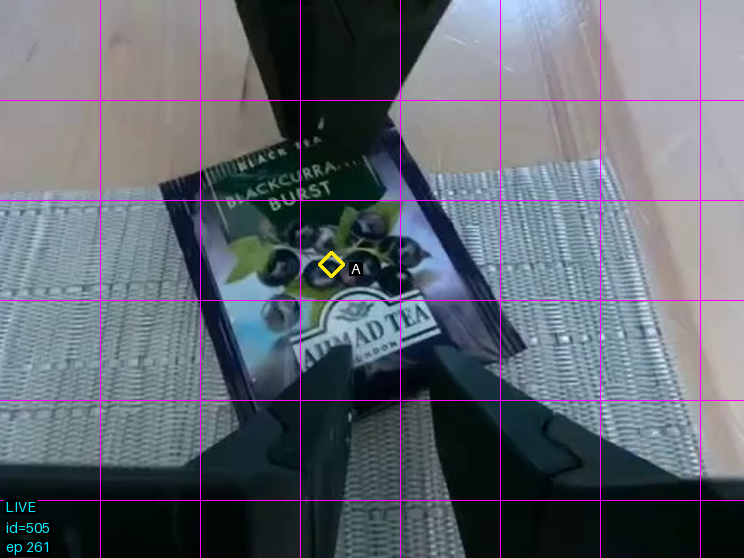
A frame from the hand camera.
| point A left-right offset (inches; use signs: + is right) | -0.4 |
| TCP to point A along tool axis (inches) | 0.7 |
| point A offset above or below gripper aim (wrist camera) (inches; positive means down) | -0.7 |
